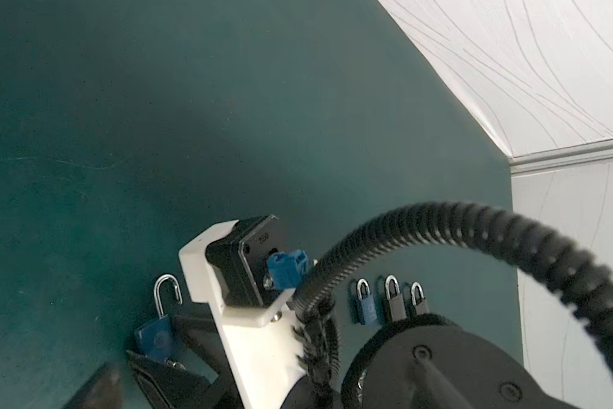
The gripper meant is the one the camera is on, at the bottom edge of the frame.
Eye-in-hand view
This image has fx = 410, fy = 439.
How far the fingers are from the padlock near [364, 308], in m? 0.366
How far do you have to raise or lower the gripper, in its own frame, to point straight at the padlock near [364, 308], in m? down 0.239
